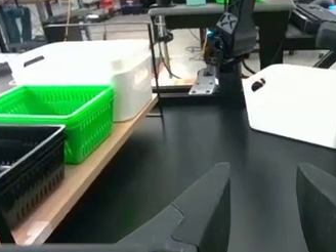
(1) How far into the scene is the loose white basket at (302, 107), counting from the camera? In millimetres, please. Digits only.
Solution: 467
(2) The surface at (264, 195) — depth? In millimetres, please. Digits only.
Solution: 401
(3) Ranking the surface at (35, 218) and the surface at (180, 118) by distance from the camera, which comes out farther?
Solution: surface at (180, 118)
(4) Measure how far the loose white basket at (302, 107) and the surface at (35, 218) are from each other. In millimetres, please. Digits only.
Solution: 365
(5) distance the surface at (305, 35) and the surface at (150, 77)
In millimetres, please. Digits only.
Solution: 573
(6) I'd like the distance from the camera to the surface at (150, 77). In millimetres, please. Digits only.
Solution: 616
